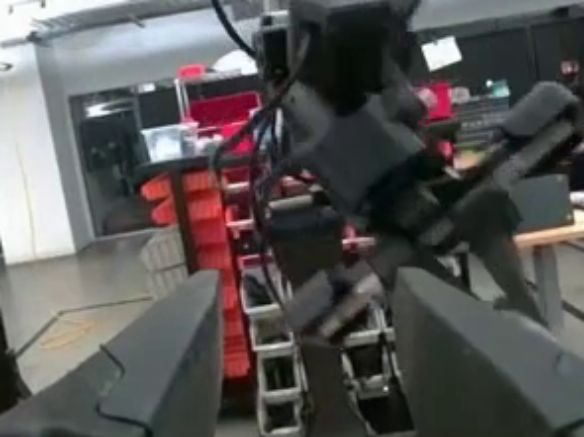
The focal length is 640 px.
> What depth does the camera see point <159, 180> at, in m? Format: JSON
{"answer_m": 2.85}
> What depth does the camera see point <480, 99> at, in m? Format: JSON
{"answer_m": 5.05}
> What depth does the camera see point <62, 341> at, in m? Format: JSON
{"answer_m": 4.06}
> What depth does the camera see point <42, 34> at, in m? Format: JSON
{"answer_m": 5.29}
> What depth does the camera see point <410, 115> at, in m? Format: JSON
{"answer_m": 0.36}
